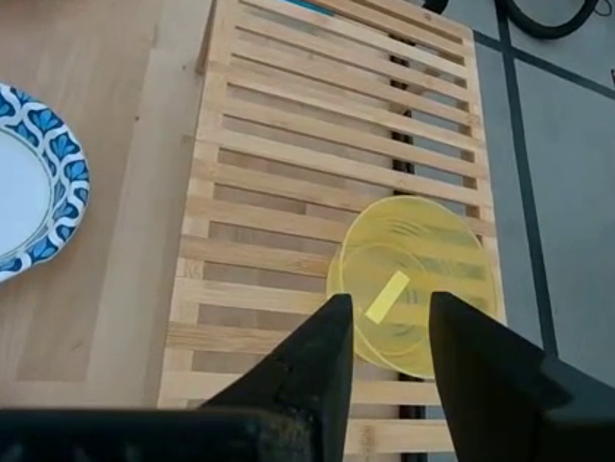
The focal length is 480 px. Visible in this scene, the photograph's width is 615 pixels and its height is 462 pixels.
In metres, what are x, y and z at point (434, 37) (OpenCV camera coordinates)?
(0.123, -0.187, 0.449)

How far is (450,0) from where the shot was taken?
2.158 metres

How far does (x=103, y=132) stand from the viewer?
0.475 m

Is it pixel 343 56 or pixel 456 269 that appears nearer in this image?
pixel 456 269

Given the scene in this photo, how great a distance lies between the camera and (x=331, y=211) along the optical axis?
343mm

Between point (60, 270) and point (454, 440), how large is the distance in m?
0.409

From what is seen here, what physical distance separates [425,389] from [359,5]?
0.334 metres

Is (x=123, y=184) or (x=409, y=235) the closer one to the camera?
(x=409, y=235)

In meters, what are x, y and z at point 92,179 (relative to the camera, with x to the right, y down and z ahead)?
(-0.199, -0.048, 0.456)

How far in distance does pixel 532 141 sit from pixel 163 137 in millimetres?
1927

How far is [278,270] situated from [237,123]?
10.9cm

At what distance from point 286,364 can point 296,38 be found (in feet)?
1.164

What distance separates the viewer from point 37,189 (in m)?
0.430

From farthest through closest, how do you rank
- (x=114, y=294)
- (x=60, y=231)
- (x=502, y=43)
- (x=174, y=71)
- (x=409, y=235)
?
(x=502, y=43), (x=174, y=71), (x=114, y=294), (x=60, y=231), (x=409, y=235)

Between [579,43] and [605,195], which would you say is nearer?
[605,195]

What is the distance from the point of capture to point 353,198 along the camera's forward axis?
35.1 cm

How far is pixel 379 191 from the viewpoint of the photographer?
16.12 inches

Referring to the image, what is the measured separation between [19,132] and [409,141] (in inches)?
13.30

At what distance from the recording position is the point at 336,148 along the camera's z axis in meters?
0.516

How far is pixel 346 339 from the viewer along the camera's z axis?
3.28 inches

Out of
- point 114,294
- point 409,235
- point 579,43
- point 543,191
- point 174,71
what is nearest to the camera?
point 409,235

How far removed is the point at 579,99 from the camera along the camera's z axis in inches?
89.80

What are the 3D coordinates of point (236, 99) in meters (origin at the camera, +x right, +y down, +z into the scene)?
(-0.051, -0.096, 0.349)
